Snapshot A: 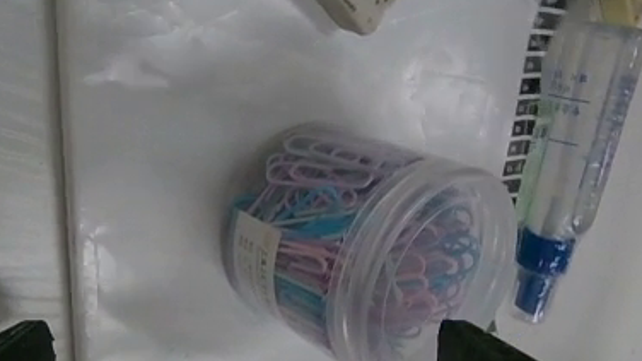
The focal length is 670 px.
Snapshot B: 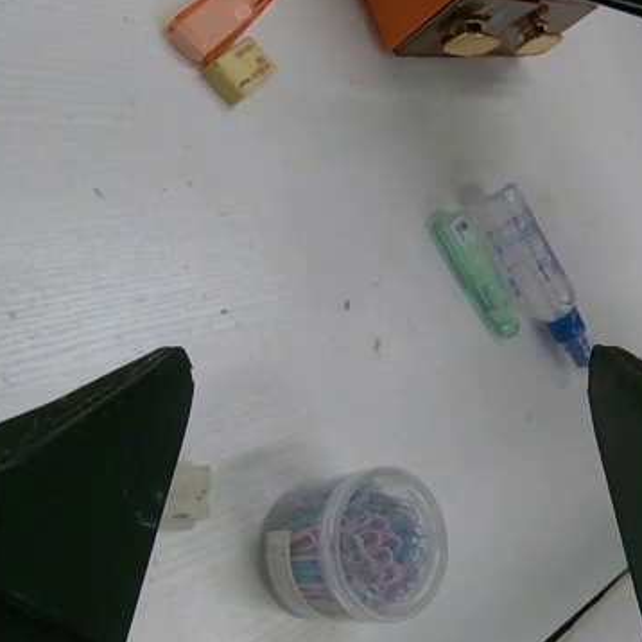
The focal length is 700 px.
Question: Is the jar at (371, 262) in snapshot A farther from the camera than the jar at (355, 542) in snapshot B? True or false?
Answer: false

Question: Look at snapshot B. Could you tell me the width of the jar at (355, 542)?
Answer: 5.3 cm

